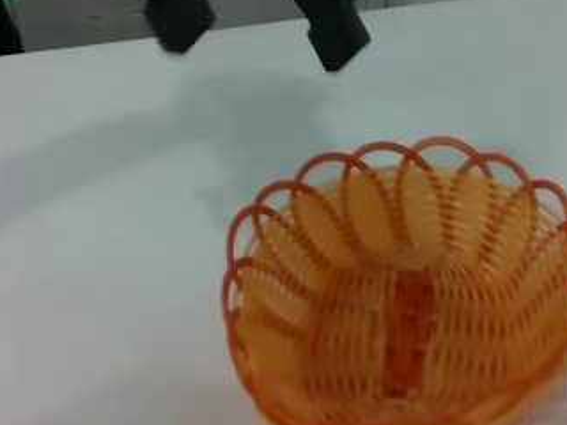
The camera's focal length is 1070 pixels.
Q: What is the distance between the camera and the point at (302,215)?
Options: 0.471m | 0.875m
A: 0.471m
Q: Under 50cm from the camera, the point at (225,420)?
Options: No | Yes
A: Yes
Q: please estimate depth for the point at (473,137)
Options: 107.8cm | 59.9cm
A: 59.9cm
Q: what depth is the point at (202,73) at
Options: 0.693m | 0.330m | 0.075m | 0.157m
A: 0.693m
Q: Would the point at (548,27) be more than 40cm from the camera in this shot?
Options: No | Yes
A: Yes
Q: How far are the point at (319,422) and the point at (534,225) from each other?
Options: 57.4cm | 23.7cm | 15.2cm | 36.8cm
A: 15.2cm
